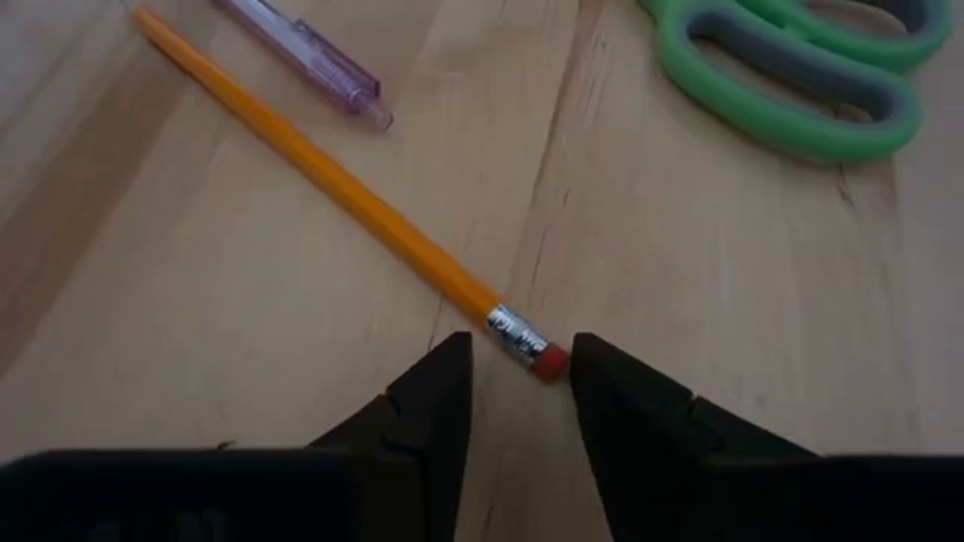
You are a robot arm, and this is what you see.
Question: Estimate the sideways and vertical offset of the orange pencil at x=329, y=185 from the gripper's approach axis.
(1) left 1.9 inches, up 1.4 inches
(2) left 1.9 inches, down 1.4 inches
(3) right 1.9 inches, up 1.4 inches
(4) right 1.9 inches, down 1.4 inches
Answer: (1) left 1.9 inches, up 1.4 inches

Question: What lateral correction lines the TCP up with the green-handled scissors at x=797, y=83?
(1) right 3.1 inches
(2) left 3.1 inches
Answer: (1) right 3.1 inches

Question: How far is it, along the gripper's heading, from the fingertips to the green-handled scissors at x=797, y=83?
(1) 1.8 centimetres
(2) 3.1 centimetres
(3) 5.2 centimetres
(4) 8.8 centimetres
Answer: (3) 5.2 centimetres

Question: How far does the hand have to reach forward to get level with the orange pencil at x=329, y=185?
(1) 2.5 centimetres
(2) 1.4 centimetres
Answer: (1) 2.5 centimetres

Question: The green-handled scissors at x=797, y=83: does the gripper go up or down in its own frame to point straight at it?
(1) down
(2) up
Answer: (2) up

